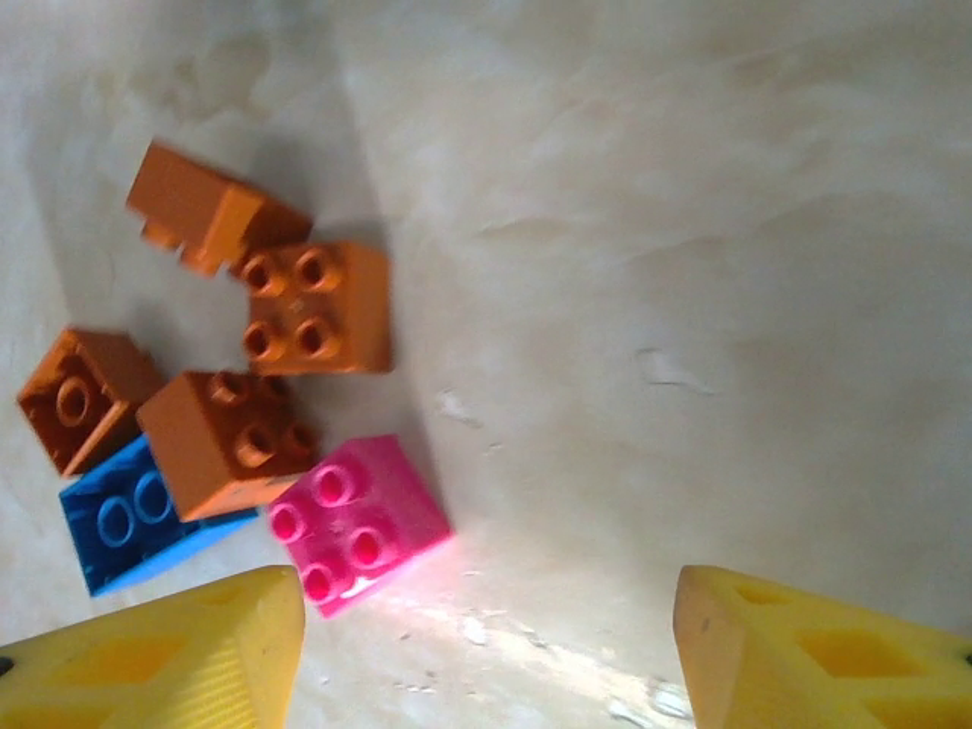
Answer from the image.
Question: Rotate this image 180 degrees: would the orange brick at <201, 211> then appear lower than the blue brick at <129, 535>?
Answer: yes

Question: Of the two sideways gaps around the orange-brown brick at <228, 441>, is the gap to the left border the larger one?
Answer: no

Question: Are both of these false from the camera's view: 'the blue brick at <129, 535> is left of the gripper' and 'the gripper is right of the blue brick at <129, 535>'?
Answer: no

Question: If the blue brick at <129, 535> and the pink lego at <359, 515> swapped places, on which side of the blue brick at <129, 535> would the pink lego at <359, 515> then be in the image, left or right?
Answer: left

Question: Which piece, right or left, would the orange brick at <201, 211> land in if the picture were sliced top to bottom at a point between the pink lego at <359, 515> and the orange brick at <201, 211>?
Answer: left

Question: Judging by the camera image, is 'the gripper is not to the right of the orange brick at <201, 211>' true or false?
Answer: false

